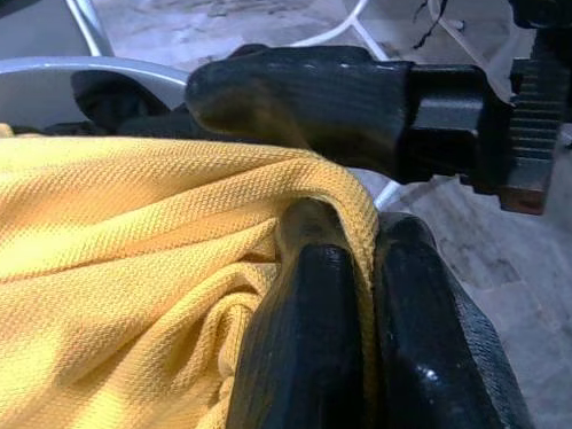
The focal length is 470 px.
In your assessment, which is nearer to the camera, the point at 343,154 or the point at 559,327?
the point at 343,154

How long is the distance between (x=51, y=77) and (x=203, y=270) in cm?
28.2

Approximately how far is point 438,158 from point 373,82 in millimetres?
20

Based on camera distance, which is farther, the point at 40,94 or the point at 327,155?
the point at 40,94

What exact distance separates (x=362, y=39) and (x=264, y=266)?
1196mm

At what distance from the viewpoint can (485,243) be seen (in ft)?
3.058

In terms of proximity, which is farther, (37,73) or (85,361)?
(37,73)

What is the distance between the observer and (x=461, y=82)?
0.086 metres

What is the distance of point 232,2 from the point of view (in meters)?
1.354

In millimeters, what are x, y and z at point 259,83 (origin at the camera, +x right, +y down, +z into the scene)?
(-5, -27, 97)

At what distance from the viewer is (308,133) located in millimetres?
94

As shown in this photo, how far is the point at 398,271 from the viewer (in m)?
0.071

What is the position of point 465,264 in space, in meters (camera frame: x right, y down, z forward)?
(0.364, 0.103, 0.905)

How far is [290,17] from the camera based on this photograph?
1322 millimetres

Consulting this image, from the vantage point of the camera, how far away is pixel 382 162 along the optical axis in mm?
89

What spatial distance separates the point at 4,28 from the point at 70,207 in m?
0.677

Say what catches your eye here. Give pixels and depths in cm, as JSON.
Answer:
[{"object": "yellow shirt", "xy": [124, 273], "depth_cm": 9.4}]

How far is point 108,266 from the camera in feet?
0.311
